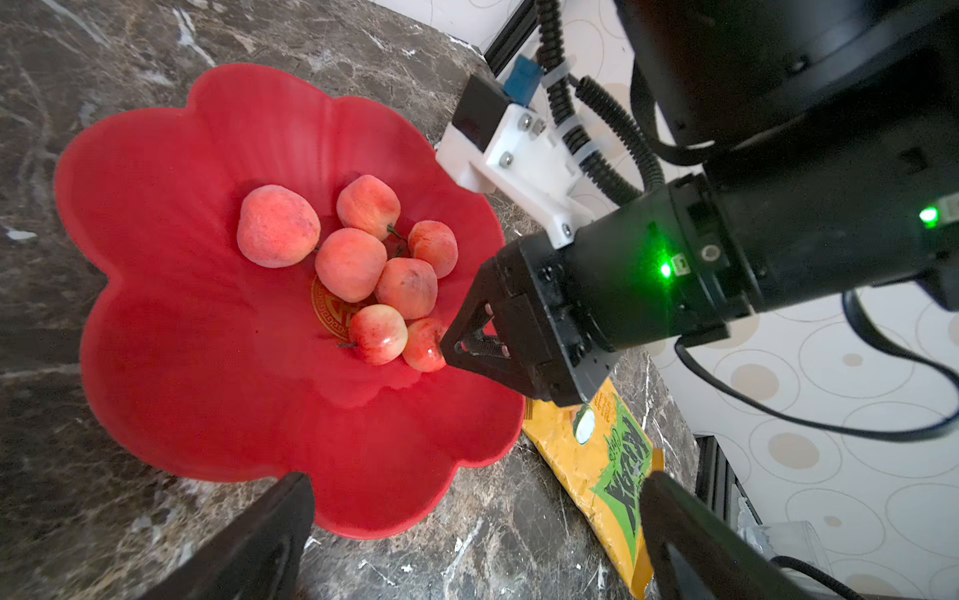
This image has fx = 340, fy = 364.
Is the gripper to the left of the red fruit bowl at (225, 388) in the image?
No.
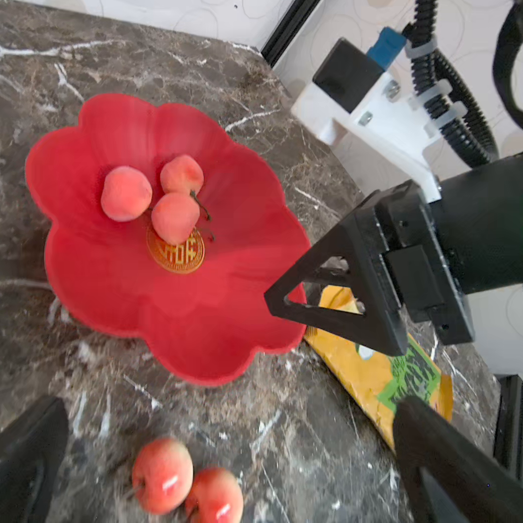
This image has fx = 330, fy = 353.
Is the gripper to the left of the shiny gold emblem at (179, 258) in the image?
No.
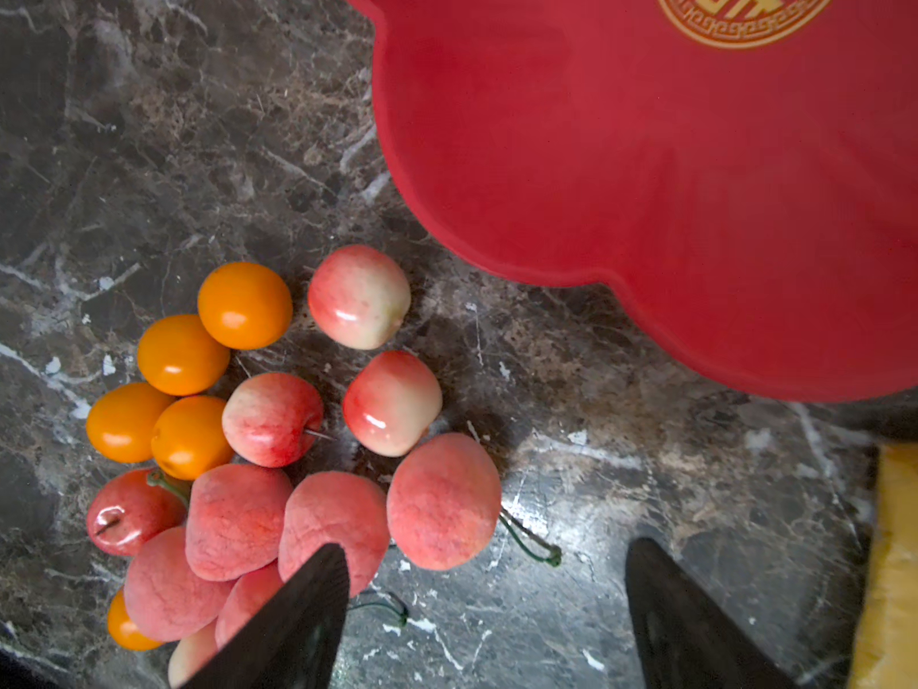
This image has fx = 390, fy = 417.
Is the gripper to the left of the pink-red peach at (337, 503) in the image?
No.
